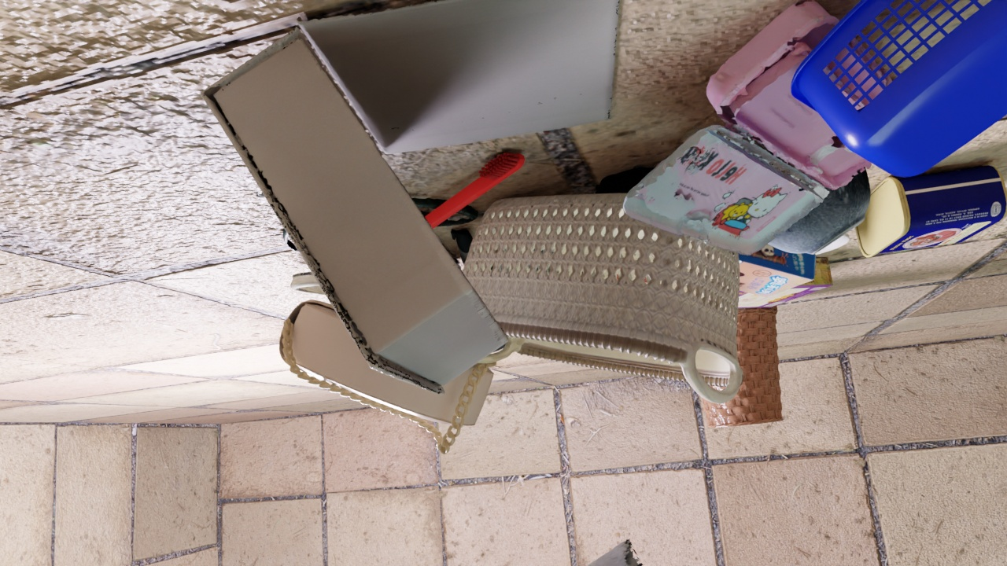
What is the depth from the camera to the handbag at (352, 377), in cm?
77.3
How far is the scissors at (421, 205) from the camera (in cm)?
63.2
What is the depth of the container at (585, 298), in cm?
60.6
